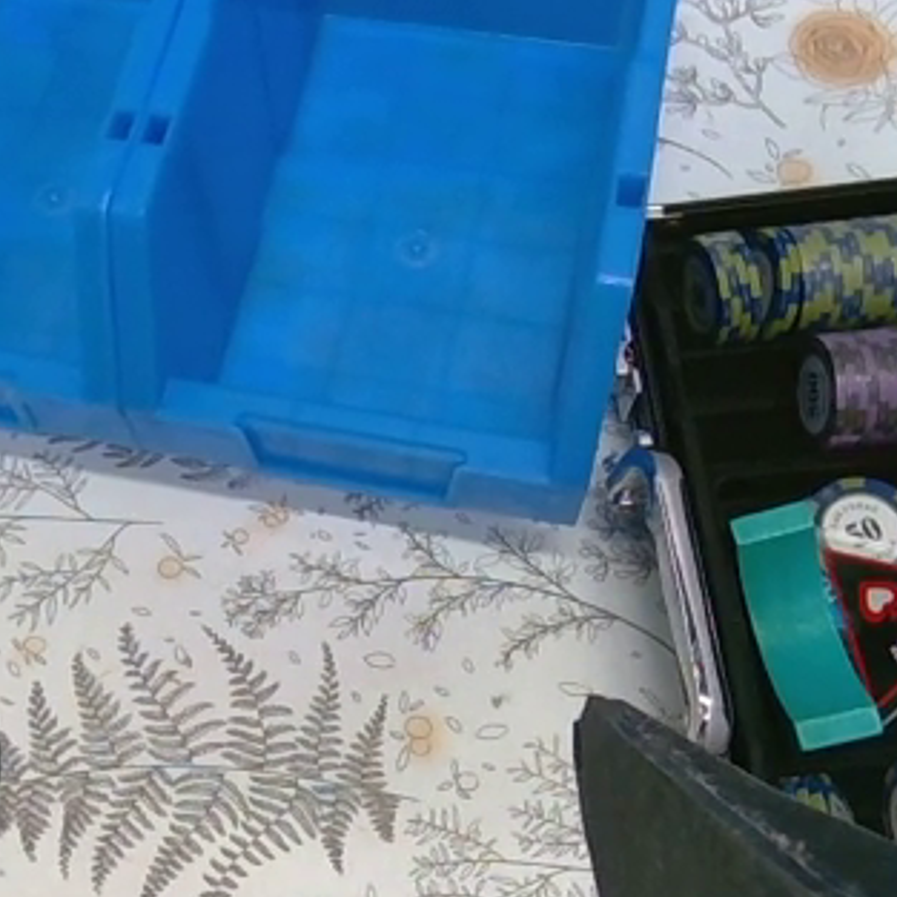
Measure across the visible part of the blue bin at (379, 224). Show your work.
True size ≈ 14.2 cm
Edge pixels: (165, 130), (644, 205)
Size in pixels = sqrt((644 - 165)^2 + (205 - 130)^2) = 485 px
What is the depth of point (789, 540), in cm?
35.4
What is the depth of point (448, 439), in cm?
35.5
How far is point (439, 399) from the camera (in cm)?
41.9
